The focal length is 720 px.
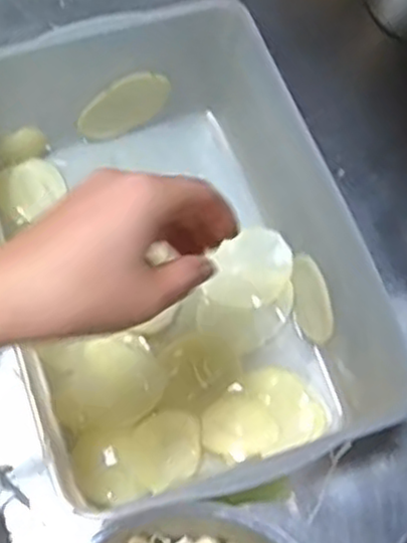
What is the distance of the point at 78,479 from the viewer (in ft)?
1.567

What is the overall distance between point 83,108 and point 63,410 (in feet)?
0.752

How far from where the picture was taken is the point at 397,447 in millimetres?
522

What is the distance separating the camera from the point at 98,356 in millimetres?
510

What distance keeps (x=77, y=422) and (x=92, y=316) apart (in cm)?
22.2

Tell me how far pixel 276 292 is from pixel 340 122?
0.173 metres

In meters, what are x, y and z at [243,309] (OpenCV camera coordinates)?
(0.029, 0.029, 0.542)

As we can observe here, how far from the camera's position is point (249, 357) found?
1.757ft

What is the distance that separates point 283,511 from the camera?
1.622ft

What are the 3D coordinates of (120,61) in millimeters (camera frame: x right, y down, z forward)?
(-62, -151, 532)

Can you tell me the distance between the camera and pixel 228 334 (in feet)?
1.769

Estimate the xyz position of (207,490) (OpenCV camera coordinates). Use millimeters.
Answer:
(2, 118, 385)

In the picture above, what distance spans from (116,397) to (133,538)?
102mm

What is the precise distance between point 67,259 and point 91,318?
27mm

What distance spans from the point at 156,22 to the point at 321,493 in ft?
1.132

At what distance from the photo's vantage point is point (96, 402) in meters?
0.498

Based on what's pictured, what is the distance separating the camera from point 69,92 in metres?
0.537

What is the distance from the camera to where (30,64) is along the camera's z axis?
0.500 metres
